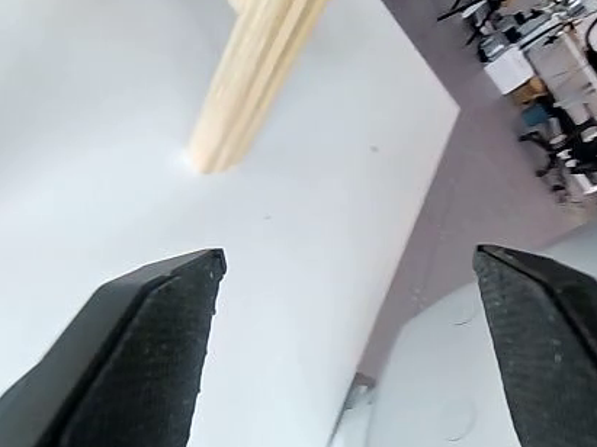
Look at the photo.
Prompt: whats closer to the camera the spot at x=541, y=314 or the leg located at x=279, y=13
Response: spot at x=541, y=314

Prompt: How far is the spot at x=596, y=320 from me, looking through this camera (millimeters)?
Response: 60

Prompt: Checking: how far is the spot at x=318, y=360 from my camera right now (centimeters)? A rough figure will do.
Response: 29

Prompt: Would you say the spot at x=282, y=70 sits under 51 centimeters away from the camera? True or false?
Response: True

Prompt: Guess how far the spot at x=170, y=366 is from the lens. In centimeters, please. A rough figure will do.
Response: 8

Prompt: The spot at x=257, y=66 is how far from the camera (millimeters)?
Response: 244

